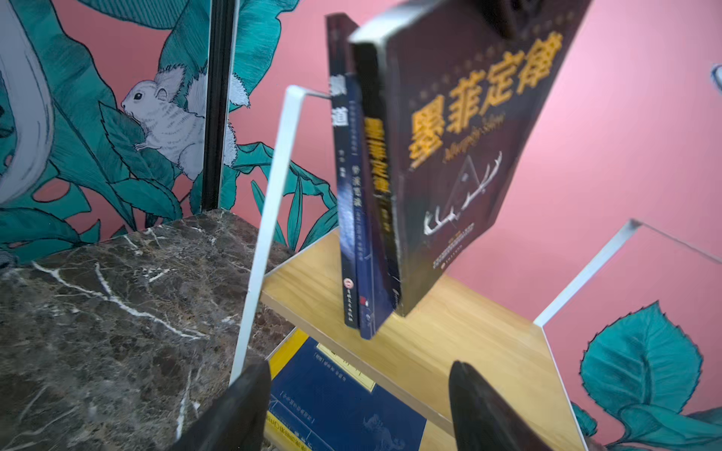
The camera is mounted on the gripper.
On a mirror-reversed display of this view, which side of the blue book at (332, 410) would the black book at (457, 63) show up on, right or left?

Left.

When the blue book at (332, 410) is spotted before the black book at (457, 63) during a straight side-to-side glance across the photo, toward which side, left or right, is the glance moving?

Right.

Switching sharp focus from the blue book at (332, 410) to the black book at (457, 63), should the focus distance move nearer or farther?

Nearer.

